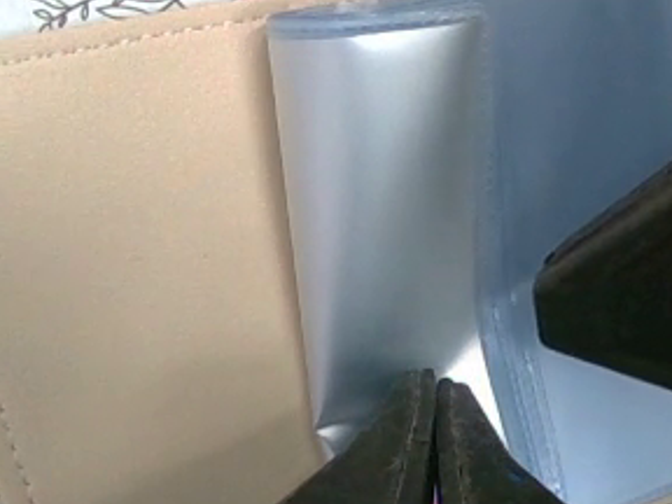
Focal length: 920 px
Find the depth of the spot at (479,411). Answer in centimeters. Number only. 12.4
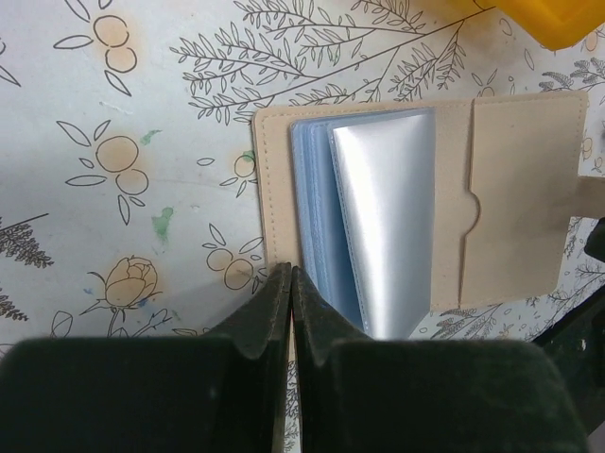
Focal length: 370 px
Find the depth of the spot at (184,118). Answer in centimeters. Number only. 12.5
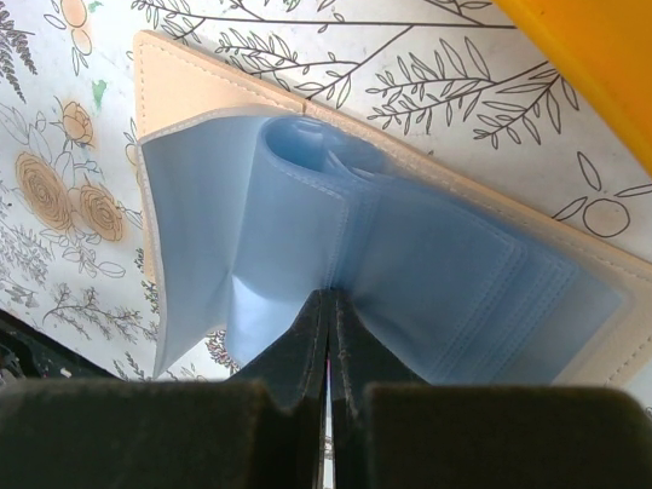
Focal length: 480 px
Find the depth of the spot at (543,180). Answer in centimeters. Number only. 10.6
